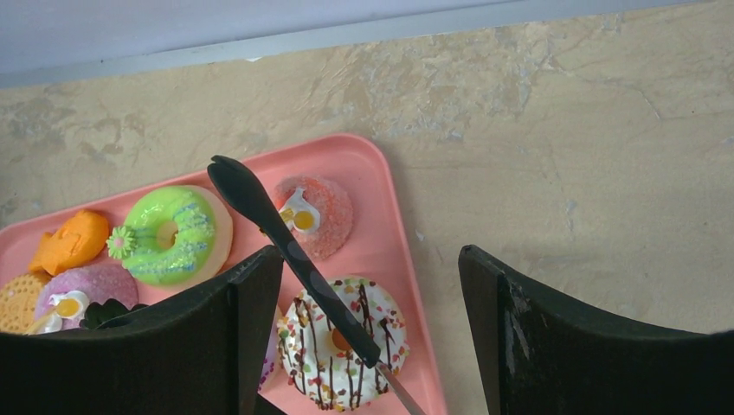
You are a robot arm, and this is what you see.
The fingertips would come level with the pink tray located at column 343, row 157 after a forward move of 0.10 m.
I need to move sideways to line up with the pink tray, and the move is 0.02 m left.
